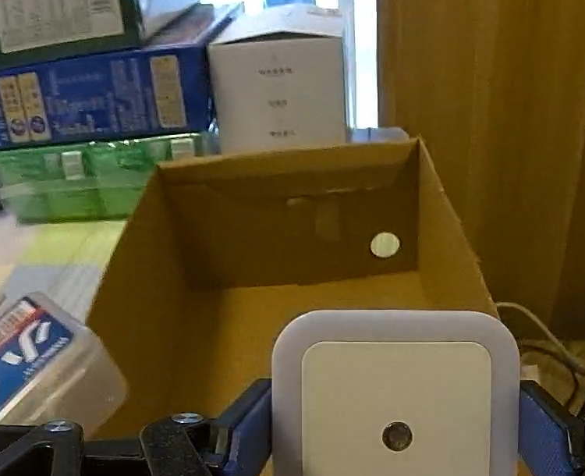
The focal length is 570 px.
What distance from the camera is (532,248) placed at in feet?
2.84

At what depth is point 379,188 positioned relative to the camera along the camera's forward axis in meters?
0.46

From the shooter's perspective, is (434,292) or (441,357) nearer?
(441,357)

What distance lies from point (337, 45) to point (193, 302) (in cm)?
27.0

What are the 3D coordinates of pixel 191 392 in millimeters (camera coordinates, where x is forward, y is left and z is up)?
(420, 77, -113)

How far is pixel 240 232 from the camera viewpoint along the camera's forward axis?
48.3cm

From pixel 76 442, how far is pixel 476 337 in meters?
0.09

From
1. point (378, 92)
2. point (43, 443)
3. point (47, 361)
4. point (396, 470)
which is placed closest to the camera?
point (43, 443)

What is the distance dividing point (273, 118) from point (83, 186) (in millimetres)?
225

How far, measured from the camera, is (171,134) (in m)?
0.58

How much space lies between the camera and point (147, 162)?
595mm

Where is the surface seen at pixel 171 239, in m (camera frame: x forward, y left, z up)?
(0.472, 0.099, -0.001)

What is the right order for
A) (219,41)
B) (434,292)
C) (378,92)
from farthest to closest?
(378,92) > (219,41) > (434,292)

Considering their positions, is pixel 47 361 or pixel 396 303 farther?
pixel 396 303

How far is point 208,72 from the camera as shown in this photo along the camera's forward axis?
0.56m

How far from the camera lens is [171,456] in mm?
85

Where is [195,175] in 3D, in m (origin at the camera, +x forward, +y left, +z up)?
(0.453, 0.077, 0.048)

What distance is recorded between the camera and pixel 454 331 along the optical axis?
12.7 centimetres

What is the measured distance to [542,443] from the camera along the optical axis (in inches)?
4.09

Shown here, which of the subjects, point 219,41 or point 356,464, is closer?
point 356,464

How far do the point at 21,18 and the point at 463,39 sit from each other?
527 millimetres

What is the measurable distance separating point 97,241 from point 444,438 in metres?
0.55

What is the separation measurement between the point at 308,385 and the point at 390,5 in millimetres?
646
